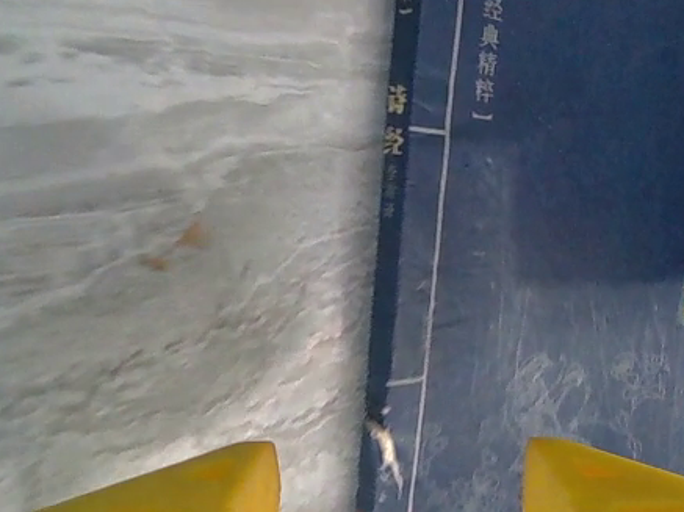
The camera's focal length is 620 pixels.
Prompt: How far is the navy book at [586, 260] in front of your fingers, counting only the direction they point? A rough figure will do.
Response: 6 cm

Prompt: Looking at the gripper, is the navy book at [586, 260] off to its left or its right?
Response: right

